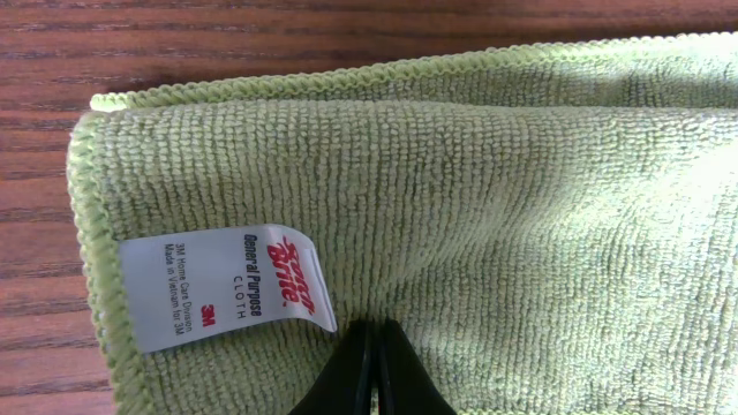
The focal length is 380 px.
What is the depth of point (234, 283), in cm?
8.1
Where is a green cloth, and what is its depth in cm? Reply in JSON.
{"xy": [503, 180], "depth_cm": 8.3}
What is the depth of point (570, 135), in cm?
8.3
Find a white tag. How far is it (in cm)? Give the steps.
Pixel: (216, 281)
Endpoints: (128, 296), (320, 275)
Span in the image = sqrt((320 - 128)^2 + (296 - 275)^2) = 193 px
Real span: about 4.0 cm
Distance from the camera = focal length * real span / span in the image = 380 * 4.0 / 193 = 7.9 cm
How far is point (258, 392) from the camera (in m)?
0.086
